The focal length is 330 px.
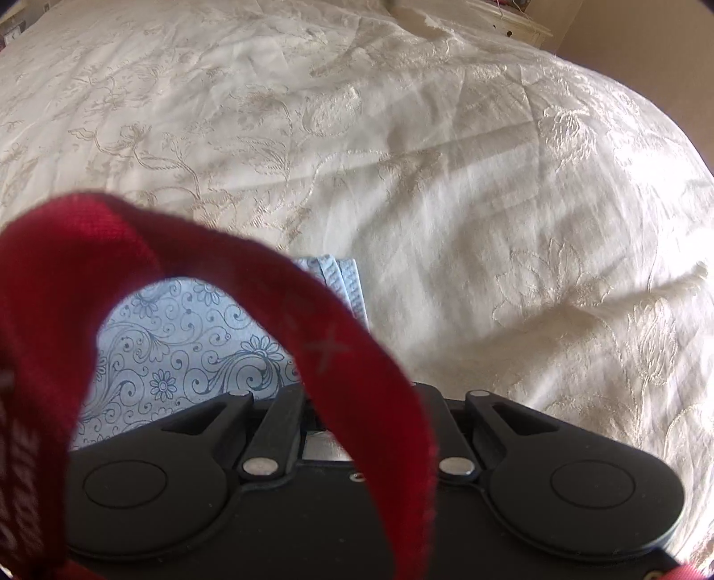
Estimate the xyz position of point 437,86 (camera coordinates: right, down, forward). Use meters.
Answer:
(0.065, -0.175, 0.237)

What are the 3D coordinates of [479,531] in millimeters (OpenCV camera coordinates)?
(19, 38, 40)

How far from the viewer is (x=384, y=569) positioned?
0.035m

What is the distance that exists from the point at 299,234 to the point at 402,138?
10.4 centimetres

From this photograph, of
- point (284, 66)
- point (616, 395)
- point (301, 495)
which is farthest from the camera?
point (284, 66)

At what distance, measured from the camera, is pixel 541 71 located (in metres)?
0.232

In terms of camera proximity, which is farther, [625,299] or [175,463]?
[625,299]

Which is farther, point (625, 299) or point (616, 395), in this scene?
point (625, 299)

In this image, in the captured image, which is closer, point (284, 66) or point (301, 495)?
point (301, 495)

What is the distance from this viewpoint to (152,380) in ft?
0.506

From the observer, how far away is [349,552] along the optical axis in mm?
38

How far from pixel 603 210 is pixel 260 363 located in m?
0.240

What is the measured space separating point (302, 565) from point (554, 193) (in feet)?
0.757

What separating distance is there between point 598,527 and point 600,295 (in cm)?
18.2

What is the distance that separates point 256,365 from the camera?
17.1cm

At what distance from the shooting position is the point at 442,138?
216 millimetres

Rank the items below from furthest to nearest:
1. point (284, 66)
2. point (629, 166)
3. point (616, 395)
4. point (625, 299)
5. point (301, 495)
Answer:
point (284, 66), point (629, 166), point (625, 299), point (616, 395), point (301, 495)

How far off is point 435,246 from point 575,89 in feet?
0.727

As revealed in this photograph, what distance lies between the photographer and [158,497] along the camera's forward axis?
42 millimetres

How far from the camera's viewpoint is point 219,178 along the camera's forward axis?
0.694ft

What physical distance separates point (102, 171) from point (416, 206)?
0.259 meters

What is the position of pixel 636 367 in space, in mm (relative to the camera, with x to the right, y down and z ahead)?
(162, 44, 143)

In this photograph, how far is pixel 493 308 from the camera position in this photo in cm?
18.7
